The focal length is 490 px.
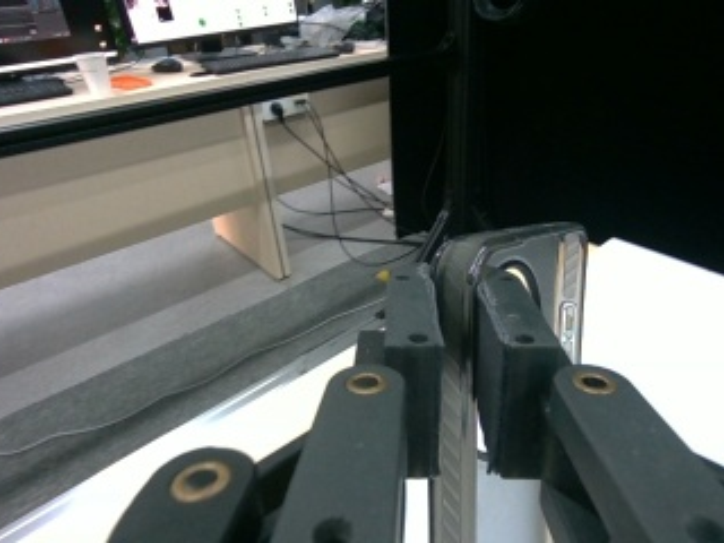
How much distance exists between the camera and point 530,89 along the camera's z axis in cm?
127.6

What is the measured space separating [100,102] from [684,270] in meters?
1.108

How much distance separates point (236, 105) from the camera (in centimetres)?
103.8

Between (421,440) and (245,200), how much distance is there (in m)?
1.715

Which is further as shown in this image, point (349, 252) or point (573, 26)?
point (349, 252)

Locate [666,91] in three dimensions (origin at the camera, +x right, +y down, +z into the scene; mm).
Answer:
(658, -390, 999)

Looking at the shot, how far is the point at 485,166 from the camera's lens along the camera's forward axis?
59.72 inches

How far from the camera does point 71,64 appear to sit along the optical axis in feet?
5.295

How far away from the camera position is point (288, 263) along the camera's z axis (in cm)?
192.9

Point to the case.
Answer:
(530, 281)

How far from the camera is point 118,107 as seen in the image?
3.151 ft

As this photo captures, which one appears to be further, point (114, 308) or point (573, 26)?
point (114, 308)

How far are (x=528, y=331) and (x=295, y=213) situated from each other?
2377mm

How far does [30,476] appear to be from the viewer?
1.291 m

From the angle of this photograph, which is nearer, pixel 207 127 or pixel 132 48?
pixel 207 127

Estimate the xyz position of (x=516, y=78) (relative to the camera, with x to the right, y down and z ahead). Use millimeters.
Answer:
(422, -526, 1297)

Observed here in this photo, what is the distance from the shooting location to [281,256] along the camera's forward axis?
6.188ft

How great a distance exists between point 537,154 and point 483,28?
37.6 cm
